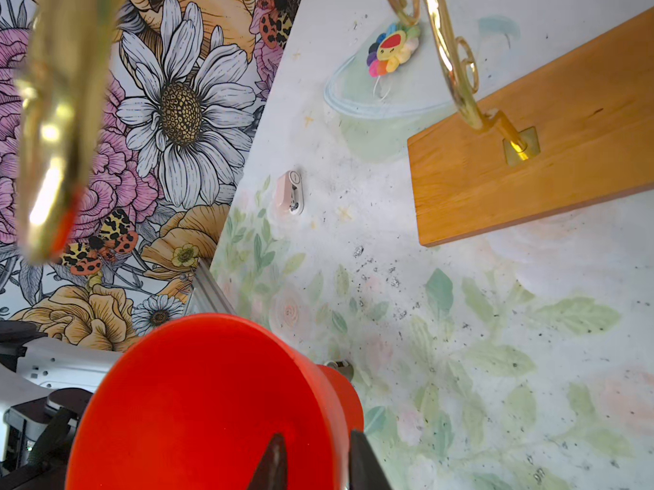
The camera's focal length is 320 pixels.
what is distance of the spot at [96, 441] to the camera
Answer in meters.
0.096 m
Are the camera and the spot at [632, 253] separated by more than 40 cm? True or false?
false
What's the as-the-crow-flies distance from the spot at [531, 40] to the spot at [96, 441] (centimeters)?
42.6 cm
